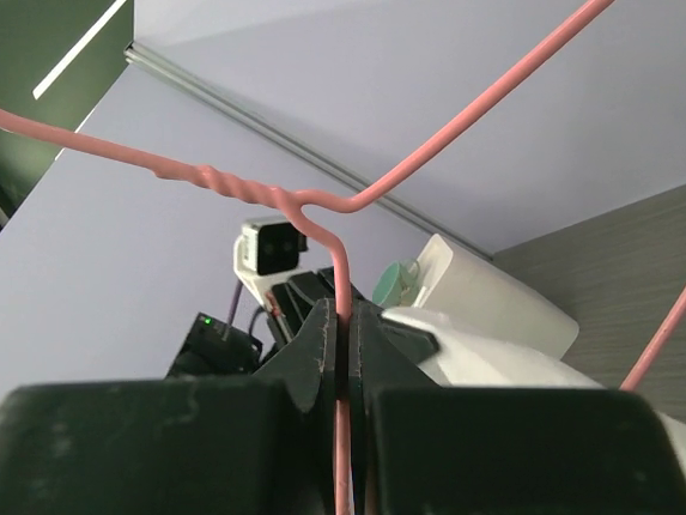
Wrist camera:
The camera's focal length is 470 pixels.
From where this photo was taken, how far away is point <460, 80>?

74.3 centimetres

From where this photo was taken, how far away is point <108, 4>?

306.4 centimetres

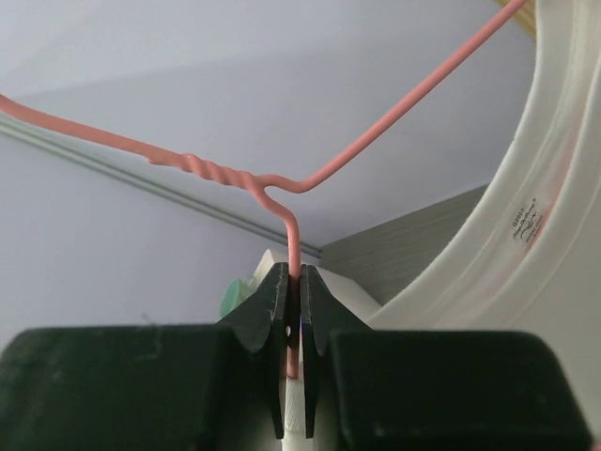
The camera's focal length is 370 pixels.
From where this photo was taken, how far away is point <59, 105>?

72.1 centimetres

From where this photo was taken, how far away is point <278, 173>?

81.4 centimetres

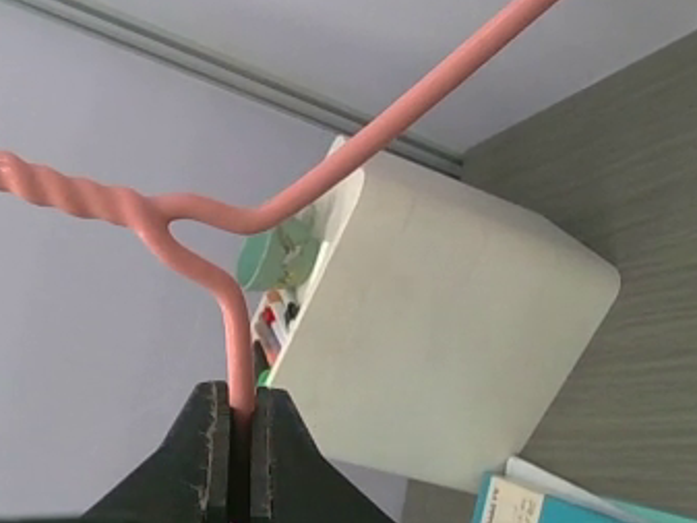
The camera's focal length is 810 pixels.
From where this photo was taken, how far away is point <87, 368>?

86.0 centimetres

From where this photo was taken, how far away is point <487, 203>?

80.0 centimetres

